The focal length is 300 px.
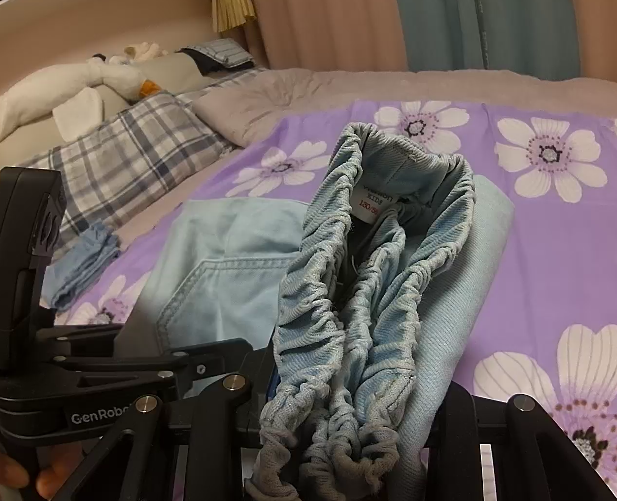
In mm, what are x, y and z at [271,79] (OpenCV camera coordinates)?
(-154, -647, 1017)

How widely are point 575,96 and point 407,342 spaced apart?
102.8cm

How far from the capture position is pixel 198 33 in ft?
3.833

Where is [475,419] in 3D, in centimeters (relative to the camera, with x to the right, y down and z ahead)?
(4.2, 4.4, 6.0)

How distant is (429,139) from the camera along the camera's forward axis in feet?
1.765

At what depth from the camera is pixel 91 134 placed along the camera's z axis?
667mm

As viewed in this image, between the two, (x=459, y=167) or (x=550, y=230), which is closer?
(x=459, y=167)

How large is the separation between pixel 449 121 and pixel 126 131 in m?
0.848

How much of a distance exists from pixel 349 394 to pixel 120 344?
0.134m

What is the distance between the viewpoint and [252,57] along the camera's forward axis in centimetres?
123.1

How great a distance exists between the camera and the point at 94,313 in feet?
1.348

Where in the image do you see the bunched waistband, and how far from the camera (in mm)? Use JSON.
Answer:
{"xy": [364, 306], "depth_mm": 87}

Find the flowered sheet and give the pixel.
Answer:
(602, 218)

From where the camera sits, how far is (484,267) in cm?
9.1

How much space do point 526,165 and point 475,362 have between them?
0.384m

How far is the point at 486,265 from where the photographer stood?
0.092 m

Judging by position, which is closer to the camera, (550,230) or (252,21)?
(550,230)

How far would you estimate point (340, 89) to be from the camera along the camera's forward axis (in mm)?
1001

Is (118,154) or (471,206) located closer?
(471,206)
